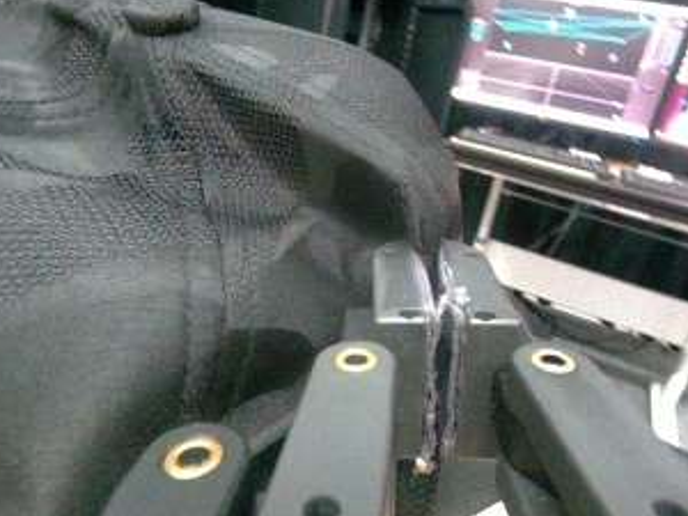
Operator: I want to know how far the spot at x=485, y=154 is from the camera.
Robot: 1.14 m
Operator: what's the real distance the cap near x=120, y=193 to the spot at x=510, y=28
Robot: 1.63 m
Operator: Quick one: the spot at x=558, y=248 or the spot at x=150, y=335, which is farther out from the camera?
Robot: the spot at x=558, y=248
